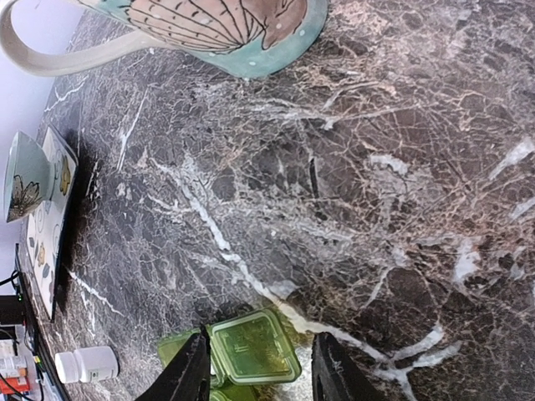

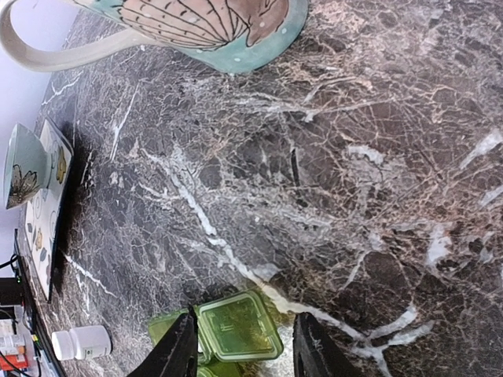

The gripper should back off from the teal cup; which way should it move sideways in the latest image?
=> right
